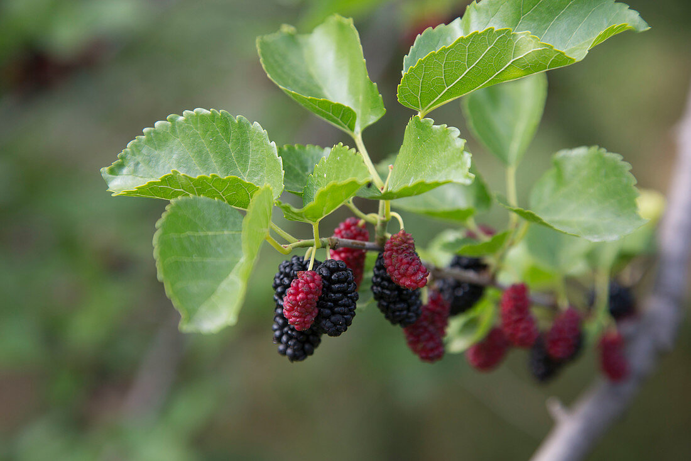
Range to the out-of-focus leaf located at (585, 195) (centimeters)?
23.6 cm
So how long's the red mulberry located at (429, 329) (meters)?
0.022 m
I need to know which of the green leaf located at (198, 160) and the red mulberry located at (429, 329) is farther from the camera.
The red mulberry
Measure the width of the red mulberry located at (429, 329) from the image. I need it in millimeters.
12 mm
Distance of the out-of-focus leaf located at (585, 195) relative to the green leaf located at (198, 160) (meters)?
0.129 m
